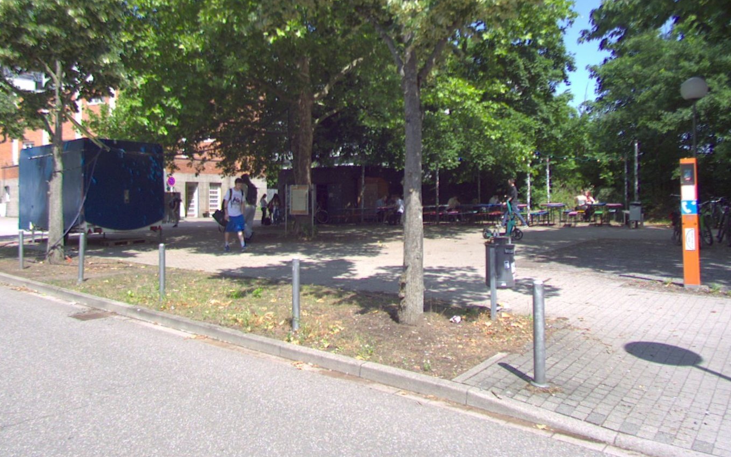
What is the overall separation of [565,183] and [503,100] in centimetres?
1409

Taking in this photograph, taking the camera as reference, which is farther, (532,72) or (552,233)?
(532,72)

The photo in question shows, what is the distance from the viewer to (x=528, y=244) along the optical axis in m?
13.6

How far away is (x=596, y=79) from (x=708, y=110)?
38.6 feet

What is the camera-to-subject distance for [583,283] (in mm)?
8060

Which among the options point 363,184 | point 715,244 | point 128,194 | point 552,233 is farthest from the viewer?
point 363,184

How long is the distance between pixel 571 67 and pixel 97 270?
24553mm

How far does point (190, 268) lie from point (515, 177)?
518 inches

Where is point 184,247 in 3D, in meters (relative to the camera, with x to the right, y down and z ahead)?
(-4.99, 0.50, 14.62)

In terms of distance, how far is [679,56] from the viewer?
71.9 feet

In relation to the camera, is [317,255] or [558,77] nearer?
[317,255]

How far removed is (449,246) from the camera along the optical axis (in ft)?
44.8

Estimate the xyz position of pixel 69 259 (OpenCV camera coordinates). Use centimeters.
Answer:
(-645, 66, 1138)

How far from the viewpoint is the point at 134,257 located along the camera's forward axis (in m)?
12.2

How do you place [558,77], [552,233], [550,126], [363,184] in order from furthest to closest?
[550,126] → [558,77] → [363,184] → [552,233]

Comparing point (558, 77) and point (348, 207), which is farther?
point (348, 207)

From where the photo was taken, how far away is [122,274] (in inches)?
386

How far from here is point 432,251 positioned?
39.9 ft

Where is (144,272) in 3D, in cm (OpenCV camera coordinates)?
(-405, 79, 969)

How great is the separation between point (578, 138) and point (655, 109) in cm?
522

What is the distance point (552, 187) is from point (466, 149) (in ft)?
22.0

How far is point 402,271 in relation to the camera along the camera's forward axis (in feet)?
30.7

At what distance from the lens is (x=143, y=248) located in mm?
14384
